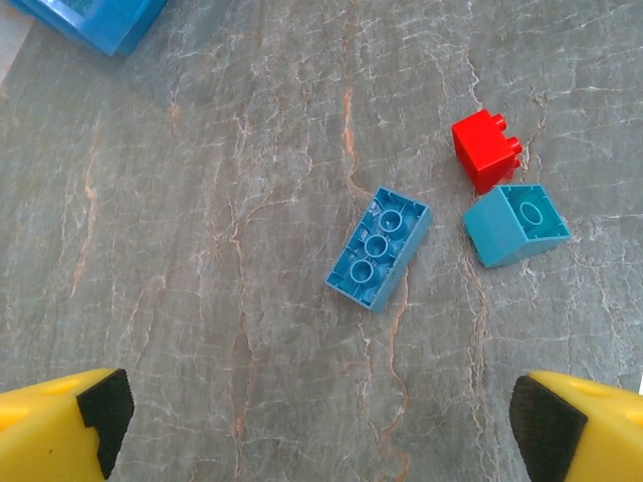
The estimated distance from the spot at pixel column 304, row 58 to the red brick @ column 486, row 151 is 17.7 centimetres.
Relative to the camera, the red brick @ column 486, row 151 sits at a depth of 19.8 centimetres.
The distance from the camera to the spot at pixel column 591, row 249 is 19.4 centimetres.
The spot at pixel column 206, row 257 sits 29.1 centimetres from the camera.
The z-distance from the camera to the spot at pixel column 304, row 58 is 31.0 centimetres.
